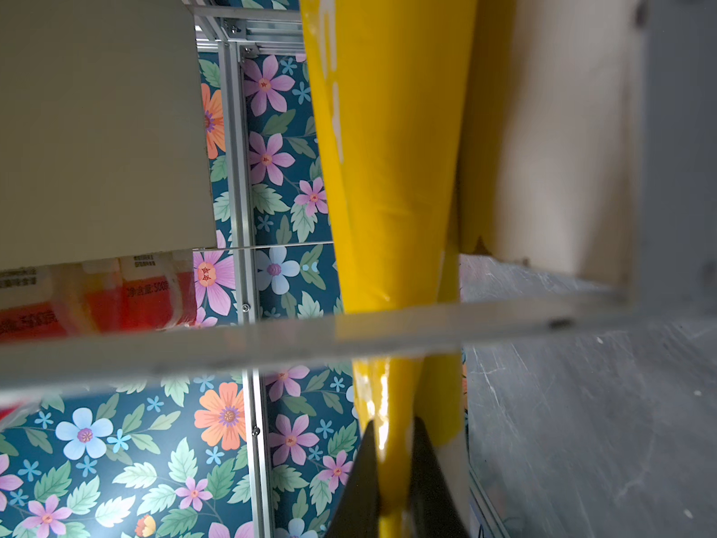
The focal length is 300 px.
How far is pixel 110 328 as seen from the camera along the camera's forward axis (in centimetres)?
18.3

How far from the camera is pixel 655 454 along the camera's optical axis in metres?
0.18

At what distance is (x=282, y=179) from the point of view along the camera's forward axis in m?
0.58

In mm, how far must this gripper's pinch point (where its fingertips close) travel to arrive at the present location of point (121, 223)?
185

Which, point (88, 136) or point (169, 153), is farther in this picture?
point (169, 153)

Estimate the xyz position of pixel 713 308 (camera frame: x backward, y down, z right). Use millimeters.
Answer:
(-143, 21, 195)

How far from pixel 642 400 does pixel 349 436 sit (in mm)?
534

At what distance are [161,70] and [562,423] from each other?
17.54 inches

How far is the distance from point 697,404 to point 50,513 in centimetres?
92.4

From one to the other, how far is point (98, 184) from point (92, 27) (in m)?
0.08

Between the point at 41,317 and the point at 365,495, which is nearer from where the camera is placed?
the point at 365,495

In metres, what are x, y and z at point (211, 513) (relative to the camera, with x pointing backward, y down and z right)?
(-0.621, 0.432, -0.273)

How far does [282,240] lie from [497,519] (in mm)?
553

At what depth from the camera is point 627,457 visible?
20.7cm

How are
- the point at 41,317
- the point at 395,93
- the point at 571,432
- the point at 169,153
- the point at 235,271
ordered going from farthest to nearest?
1. the point at 235,271
2. the point at 571,432
3. the point at 169,153
4. the point at 41,317
5. the point at 395,93

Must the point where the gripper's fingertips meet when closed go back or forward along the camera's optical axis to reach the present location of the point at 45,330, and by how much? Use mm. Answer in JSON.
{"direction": "forward", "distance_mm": 57}

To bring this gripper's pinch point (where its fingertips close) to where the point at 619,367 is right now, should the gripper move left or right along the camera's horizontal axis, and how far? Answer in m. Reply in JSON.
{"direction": "right", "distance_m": 0.188}

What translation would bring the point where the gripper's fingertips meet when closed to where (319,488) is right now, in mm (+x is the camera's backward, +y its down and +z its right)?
(-532, 362, -84)

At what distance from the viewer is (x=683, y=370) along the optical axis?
162 millimetres

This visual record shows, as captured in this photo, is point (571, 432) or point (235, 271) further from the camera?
point (235, 271)

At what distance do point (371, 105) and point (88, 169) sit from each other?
0.575 ft

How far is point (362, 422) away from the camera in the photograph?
0.300 ft

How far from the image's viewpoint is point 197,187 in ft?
0.92

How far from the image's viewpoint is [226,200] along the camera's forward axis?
579mm

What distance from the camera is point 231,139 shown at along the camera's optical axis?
21.38 inches

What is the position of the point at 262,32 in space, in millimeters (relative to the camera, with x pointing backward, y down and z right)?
(-528, -381, -161)

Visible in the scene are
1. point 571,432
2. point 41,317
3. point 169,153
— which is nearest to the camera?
point 41,317
